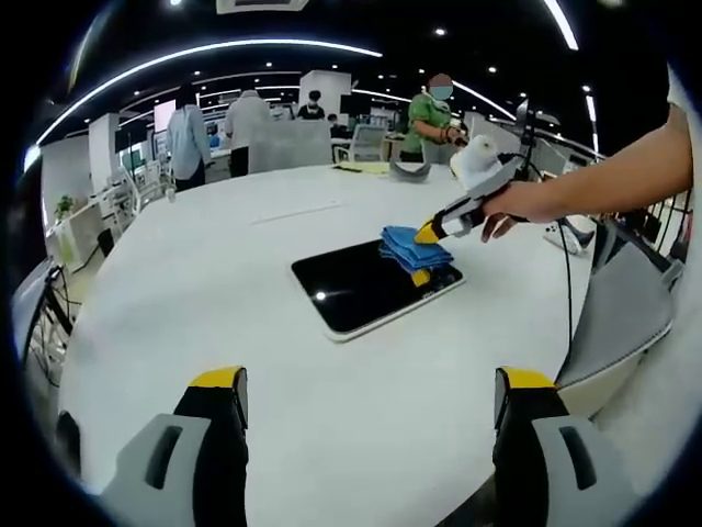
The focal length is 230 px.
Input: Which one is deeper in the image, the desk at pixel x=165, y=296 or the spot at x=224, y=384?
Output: the desk at pixel x=165, y=296
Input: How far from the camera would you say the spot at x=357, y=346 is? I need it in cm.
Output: about 24.3cm
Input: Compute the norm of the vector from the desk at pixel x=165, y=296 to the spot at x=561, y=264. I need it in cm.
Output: about 83.0cm
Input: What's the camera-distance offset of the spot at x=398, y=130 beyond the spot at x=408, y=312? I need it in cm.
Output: about 473.9cm
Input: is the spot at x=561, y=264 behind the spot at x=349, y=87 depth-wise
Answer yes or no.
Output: no
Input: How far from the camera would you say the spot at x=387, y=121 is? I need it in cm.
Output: about 510.1cm
